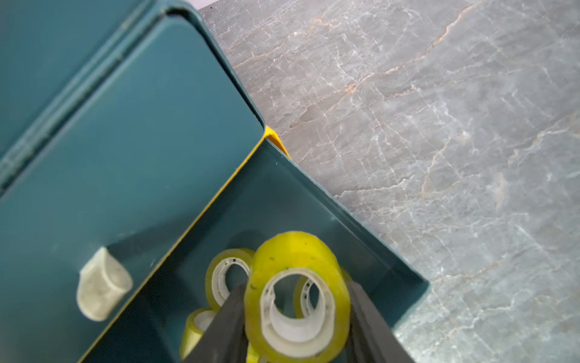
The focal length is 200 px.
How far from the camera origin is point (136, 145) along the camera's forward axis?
0.070 metres

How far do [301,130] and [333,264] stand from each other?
153mm

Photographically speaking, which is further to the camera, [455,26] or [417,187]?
[455,26]

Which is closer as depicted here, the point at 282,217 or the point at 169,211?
the point at 169,211

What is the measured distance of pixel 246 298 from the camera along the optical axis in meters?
0.074

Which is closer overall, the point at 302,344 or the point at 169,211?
the point at 302,344

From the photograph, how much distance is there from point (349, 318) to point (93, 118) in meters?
0.101

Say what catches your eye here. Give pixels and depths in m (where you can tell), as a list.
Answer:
- yellow-green tape roll (294, 251)
- whitish handle (101, 283): 0.077 m

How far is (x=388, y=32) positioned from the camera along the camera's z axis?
21.3 centimetres

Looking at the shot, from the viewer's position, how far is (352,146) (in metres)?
0.190

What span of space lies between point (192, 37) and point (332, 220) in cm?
14.7

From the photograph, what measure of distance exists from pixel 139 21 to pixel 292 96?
0.178 m

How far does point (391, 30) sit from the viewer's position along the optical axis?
0.212m

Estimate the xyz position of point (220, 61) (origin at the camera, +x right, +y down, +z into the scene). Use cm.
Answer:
(-2.7, -4.1, 7.6)

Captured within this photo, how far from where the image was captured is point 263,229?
18.6cm

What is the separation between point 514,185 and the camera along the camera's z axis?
15.2 cm

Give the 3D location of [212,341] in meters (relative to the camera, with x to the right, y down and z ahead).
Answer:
(-0.024, 0.046, 0.062)

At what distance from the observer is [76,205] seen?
67mm
